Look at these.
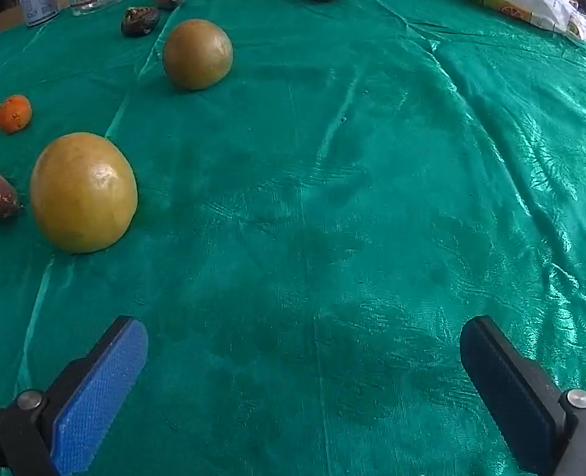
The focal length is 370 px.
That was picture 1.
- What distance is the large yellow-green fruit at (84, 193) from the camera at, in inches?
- It's roughly 5.0 inches from the lens.
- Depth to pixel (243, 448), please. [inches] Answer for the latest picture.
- I'd estimate 4.1 inches.
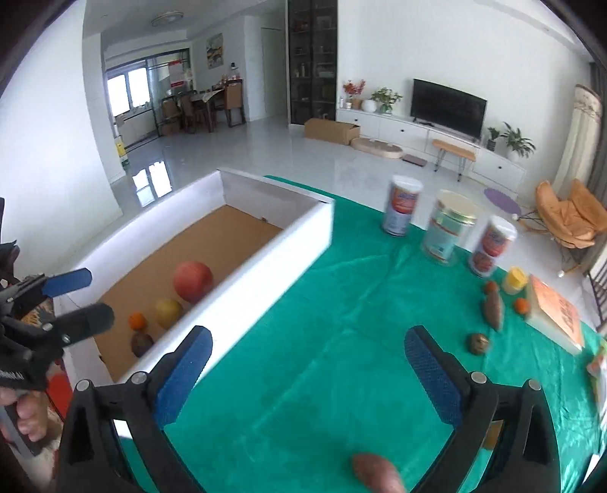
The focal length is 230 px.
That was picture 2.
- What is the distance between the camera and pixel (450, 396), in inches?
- The camera is 2.4 inches from pixel (450, 396).
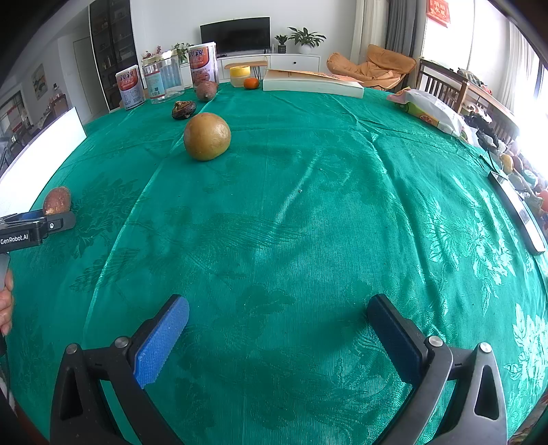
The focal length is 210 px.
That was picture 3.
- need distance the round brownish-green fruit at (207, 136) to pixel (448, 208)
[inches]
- The distance is about 9.5 inches.
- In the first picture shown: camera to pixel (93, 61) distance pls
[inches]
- Its depth is about 11.2 inches.
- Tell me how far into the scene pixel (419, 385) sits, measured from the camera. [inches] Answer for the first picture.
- 4.5 inches or so.
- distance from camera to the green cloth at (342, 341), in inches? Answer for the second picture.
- The green cloth at (342, 341) sits about 11.6 inches away.
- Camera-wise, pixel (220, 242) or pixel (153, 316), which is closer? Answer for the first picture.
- Pixel (153, 316) is nearer.
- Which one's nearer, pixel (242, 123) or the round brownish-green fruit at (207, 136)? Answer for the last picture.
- Should be the round brownish-green fruit at (207, 136).
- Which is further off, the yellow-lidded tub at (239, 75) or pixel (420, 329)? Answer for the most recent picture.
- The yellow-lidded tub at (239, 75) is further away.
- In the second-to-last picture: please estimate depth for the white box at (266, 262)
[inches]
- I'd estimate 11.4 inches.
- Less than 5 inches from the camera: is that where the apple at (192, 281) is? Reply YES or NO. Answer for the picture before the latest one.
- NO.
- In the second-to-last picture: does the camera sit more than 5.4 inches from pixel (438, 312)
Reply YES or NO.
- YES.
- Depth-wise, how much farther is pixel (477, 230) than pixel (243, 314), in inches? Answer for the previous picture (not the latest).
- Estimated 42.8 inches.
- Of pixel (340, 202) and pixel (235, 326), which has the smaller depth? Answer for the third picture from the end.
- Pixel (235, 326) is in front.
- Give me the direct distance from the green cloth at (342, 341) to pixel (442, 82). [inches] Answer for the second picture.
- approx 112.3 inches
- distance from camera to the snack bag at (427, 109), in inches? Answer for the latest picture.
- That's 10.7 inches.
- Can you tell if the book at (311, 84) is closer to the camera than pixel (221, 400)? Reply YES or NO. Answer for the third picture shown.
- NO.
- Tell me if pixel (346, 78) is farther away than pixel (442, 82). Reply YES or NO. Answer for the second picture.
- YES.
